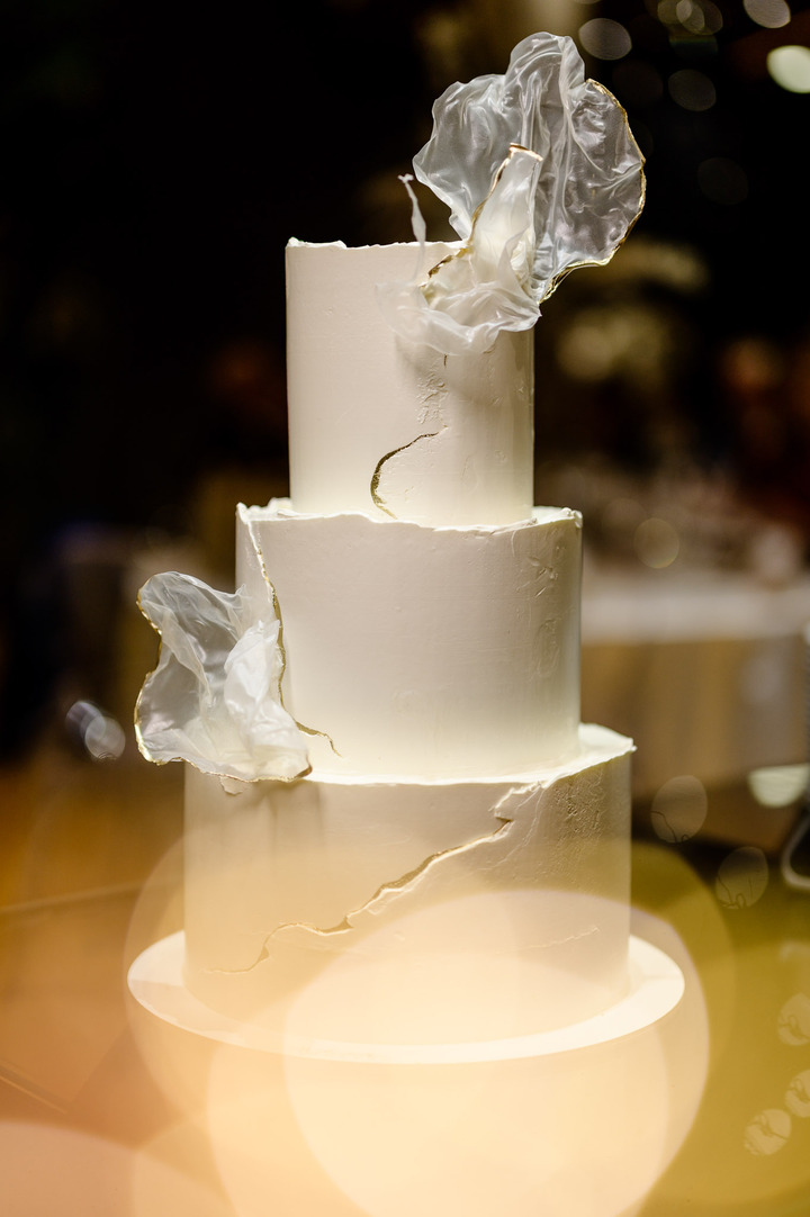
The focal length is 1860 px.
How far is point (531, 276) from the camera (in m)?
1.055
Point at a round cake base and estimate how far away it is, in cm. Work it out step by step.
Position in the image: (586, 1034)
Opposite edges: (133, 994), (664, 1013)
Span in the image = sqrt((664 - 133)^2 + (1013 - 994)^2) = 531 px
Physical span: about 30.4 cm
Distance from the camera = focal length * physical span / span in the image = 1860 * 30.4 / 531 = 106.5 cm
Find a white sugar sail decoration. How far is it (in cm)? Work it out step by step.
Position in the image: (519, 195)
Opposite edges: (443, 351), (583, 63)
Span in the image = sqrt((583 - 443)^2 + (351 - 63)^2) = 320 px
Physical span: about 18.1 cm
Distance from the camera = focal length * physical span / span in the image = 1860 * 18.1 / 320 = 105.2 cm
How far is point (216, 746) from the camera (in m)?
1.074
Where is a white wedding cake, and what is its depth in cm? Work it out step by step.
Position in the image: (410, 641)
Opposite edges: (366, 1036), (527, 43)
Span in the image = sqrt((527 - 366)^2 + (1036 - 43)^2) = 1006 px
Physical span: about 56.8 cm
Distance from the camera = focal length * physical span / span in the image = 1860 * 56.8 / 1006 = 105.0 cm
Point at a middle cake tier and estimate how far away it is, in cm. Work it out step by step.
Position in the image: (422, 637)
Opposite edges: (236, 580), (577, 685)
Span in the image = sqrt((577 - 236)^2 + (685 - 580)^2) = 357 px
Physical span: about 20.2 cm
Distance from the camera = focal length * physical span / span in the image = 1860 * 20.2 / 357 = 105.2 cm
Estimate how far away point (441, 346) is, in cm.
103.9
